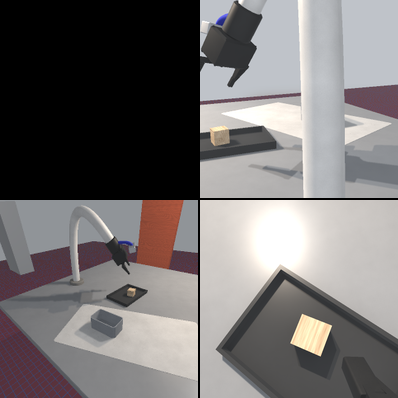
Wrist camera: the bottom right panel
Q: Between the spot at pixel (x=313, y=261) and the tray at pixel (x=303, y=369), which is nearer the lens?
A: the tray at pixel (x=303, y=369)
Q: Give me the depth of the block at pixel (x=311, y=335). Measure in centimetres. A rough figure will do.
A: 19 cm
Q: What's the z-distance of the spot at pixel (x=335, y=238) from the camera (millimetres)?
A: 252 mm
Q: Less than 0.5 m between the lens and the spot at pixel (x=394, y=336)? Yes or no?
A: yes
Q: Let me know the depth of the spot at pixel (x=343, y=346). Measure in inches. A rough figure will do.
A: 9 in
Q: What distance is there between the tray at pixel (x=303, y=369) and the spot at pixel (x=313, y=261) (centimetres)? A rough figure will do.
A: 13 cm
